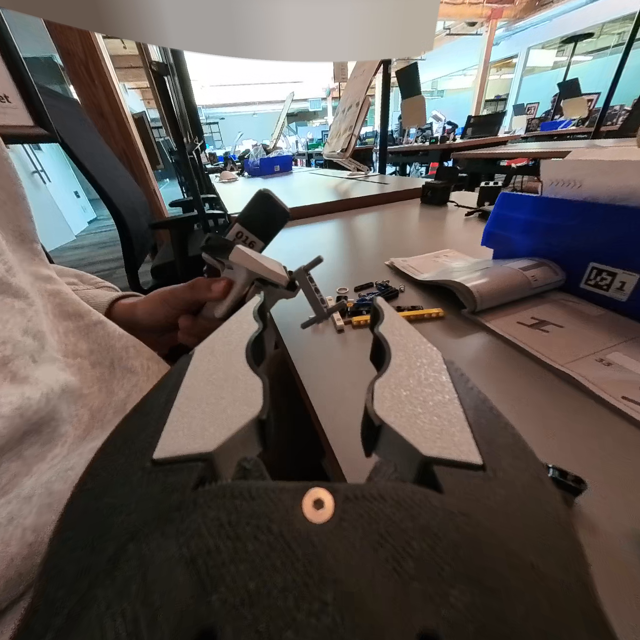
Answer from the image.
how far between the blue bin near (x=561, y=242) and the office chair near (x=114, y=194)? 118.4 centimeters
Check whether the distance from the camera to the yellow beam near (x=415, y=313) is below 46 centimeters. yes
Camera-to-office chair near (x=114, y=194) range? 90.3 centimeters
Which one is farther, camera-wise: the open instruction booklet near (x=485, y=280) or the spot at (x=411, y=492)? the open instruction booklet near (x=485, y=280)
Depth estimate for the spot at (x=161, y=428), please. 6.7 centimeters
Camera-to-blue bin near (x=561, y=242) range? 30.3 centimeters
